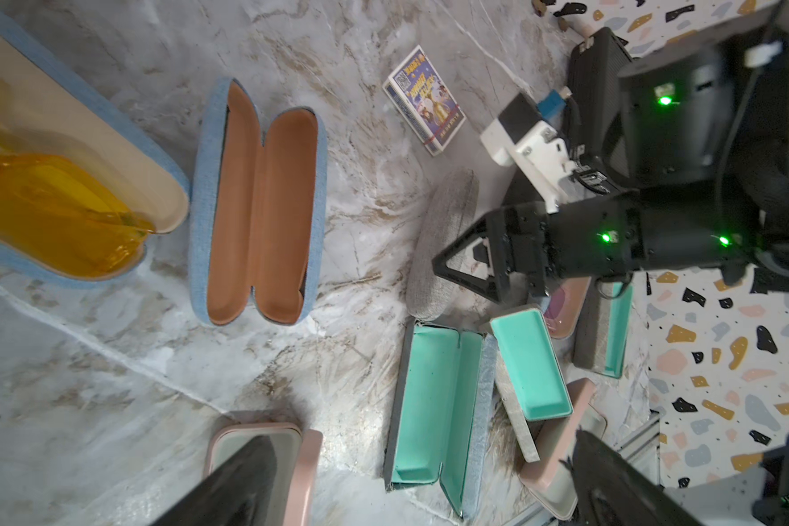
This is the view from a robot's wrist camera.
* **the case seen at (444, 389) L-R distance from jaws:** 24 millimeters right.
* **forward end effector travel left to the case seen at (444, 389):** 187 millimeters.
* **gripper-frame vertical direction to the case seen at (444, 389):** Down.
